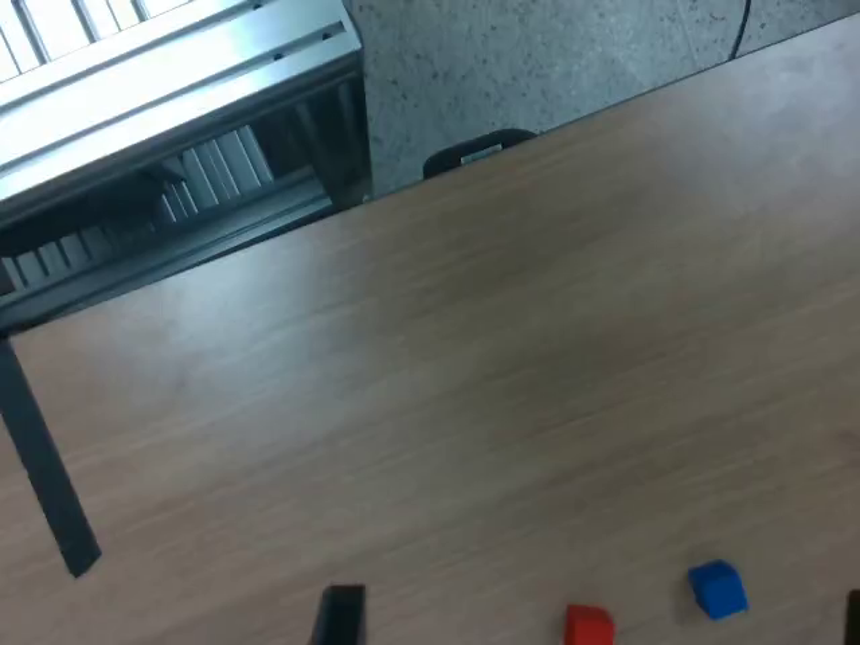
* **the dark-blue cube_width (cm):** 3.0
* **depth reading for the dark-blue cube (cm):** 52.8
